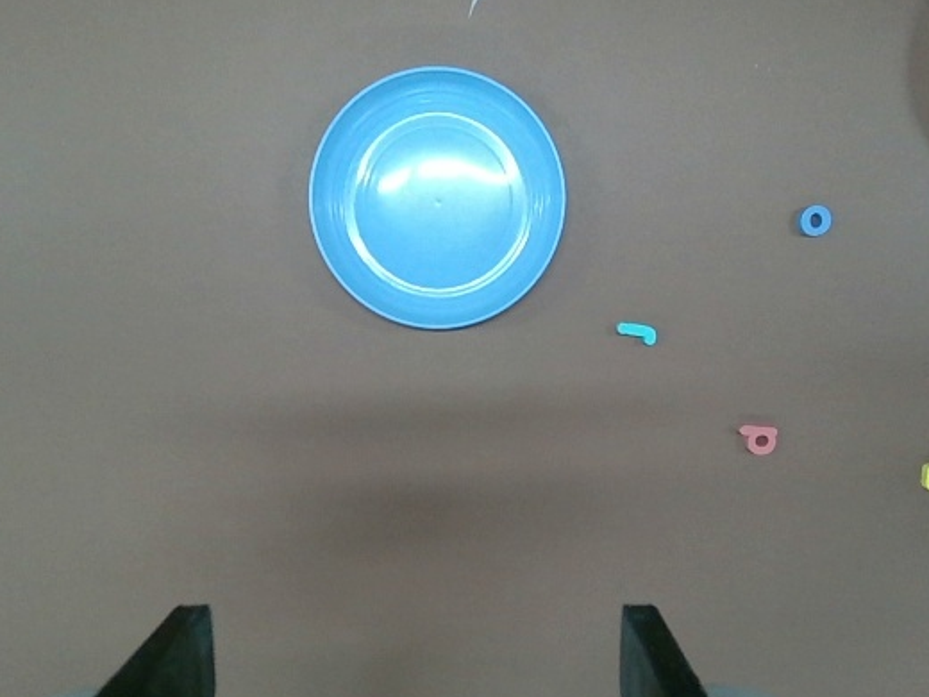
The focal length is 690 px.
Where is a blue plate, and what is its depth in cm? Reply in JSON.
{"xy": [435, 176], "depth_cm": 54.9}
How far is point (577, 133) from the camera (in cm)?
55.0
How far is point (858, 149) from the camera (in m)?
0.556
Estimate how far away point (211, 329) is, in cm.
56.6
